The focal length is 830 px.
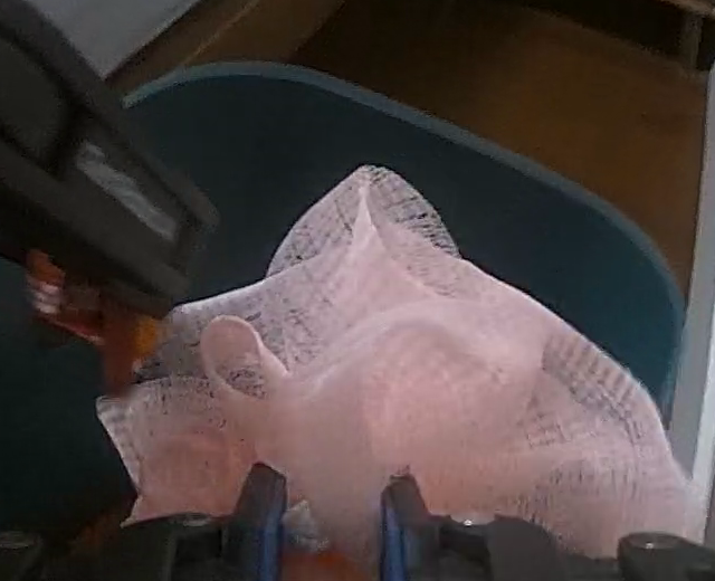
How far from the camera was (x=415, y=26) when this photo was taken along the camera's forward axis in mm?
1215

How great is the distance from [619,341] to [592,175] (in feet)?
2.589

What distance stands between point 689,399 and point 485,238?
490 millimetres

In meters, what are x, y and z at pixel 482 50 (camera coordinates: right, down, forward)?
(0.185, -0.355, 1.192)

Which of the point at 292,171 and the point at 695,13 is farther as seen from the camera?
the point at 695,13

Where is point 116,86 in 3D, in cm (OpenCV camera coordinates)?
(-18.0, -15.3, 59.4)

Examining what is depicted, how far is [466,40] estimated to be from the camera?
1.204 metres

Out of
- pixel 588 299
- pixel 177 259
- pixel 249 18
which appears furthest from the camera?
pixel 249 18

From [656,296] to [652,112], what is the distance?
97.9cm

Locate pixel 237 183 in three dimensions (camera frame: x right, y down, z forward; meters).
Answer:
(-0.052, -0.046, 0.356)

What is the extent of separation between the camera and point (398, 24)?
3.966ft

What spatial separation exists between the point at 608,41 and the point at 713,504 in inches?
35.29

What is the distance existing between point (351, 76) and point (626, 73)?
44.4 centimetres

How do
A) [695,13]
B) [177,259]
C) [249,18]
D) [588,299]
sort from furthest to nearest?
[695,13]
[249,18]
[588,299]
[177,259]

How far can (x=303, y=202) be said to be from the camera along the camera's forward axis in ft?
1.195

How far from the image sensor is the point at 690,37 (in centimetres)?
123.5

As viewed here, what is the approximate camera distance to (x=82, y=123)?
0.106 m

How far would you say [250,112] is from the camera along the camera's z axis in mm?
340

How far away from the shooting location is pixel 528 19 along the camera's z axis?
128.0 cm

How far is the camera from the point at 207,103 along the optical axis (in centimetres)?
33.0

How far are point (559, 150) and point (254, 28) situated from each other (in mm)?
484

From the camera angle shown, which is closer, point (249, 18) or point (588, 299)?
point (588, 299)
